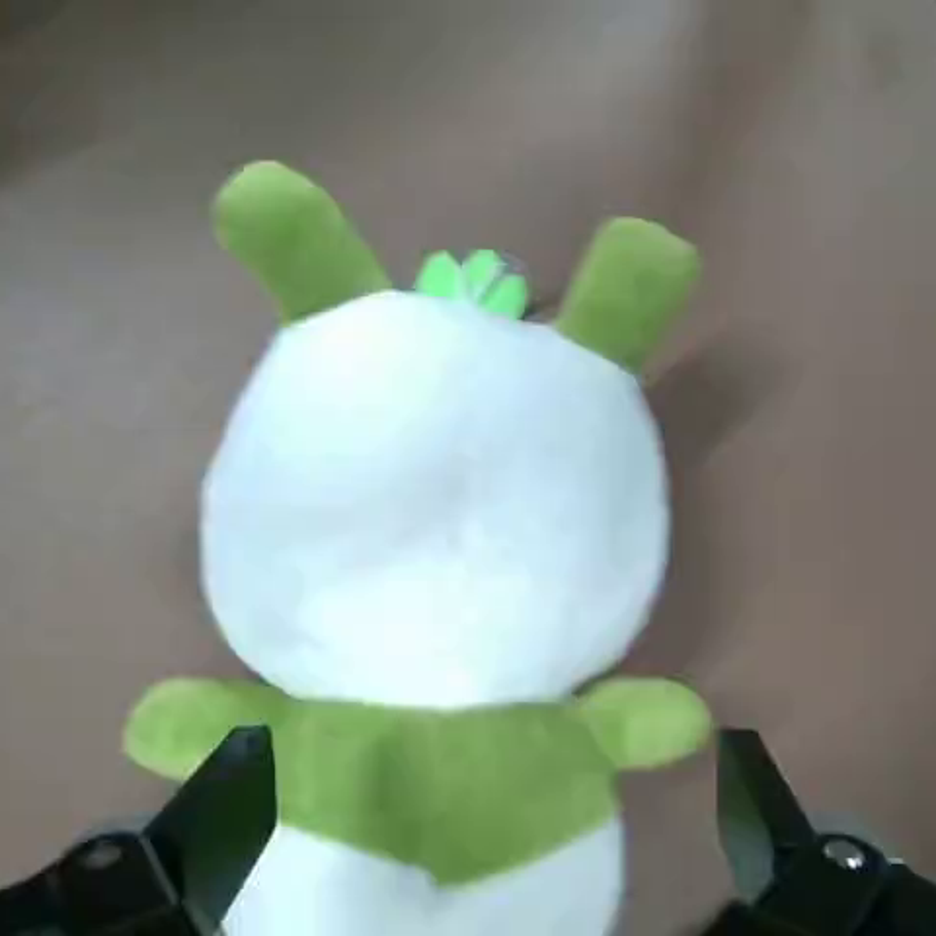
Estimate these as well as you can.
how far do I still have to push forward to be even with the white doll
Around 3.6 cm forward.

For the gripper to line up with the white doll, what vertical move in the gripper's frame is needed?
3.9 cm up relative to the gripper axis.

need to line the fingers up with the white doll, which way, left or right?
The answer is left.

